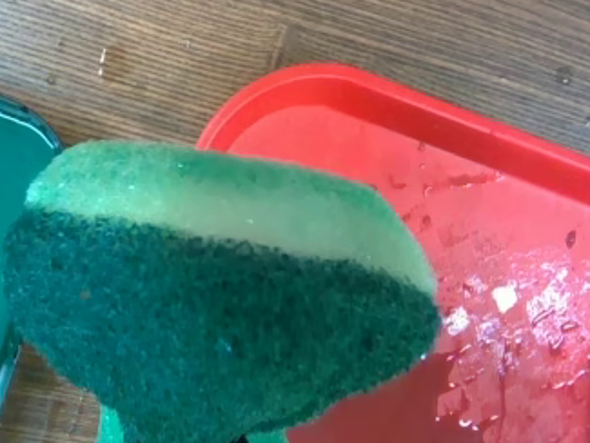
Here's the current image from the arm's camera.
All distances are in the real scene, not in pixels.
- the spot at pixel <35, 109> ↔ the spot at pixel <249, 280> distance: 167 millimeters
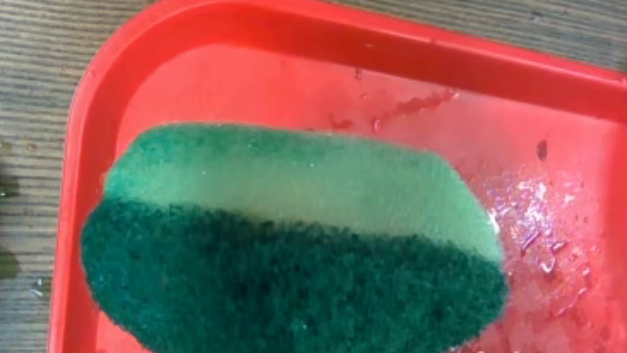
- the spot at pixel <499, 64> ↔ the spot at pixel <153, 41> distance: 112 millimeters
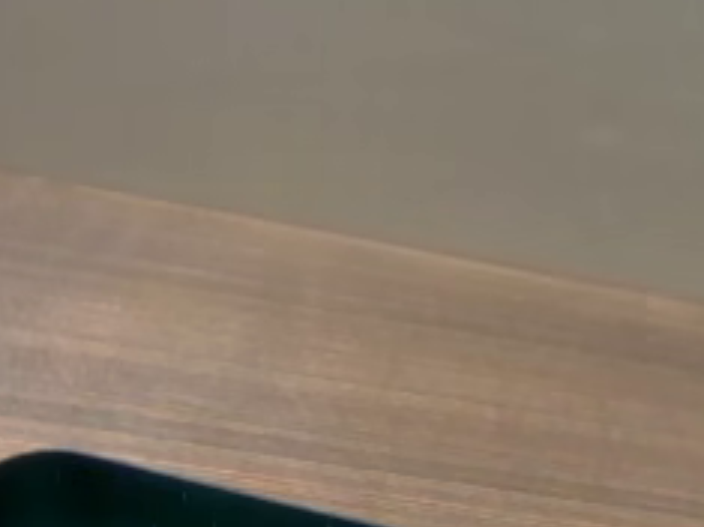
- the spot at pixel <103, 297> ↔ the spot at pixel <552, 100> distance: 276 millimeters
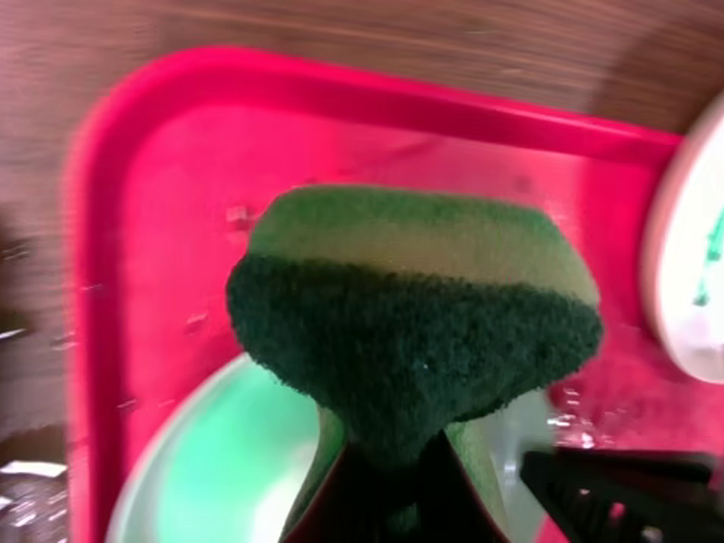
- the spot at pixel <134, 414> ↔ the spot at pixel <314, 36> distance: 147 millimeters
